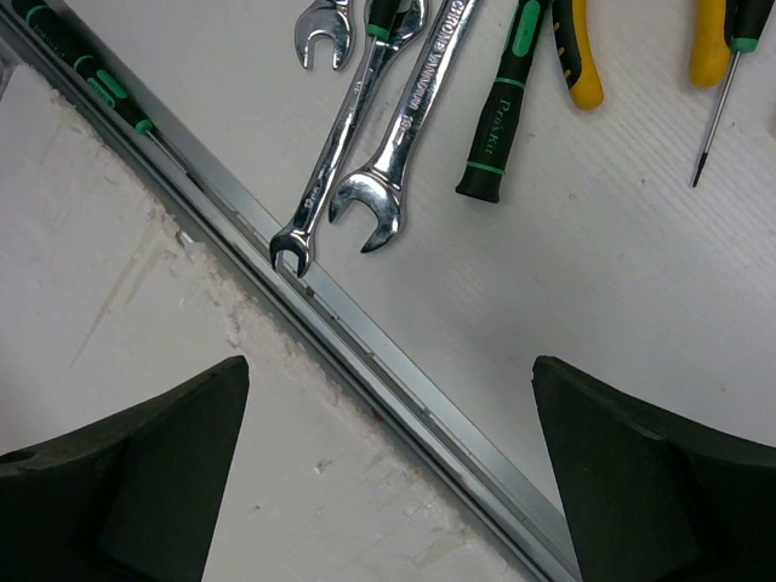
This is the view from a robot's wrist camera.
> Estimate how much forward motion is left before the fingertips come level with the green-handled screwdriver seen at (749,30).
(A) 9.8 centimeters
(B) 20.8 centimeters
(A)
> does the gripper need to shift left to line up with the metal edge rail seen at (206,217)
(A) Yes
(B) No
(A)
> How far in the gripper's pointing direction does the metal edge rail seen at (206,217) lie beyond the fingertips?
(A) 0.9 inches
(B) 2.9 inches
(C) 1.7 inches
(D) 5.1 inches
(D)
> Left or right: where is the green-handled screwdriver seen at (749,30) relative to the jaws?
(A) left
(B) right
(B)
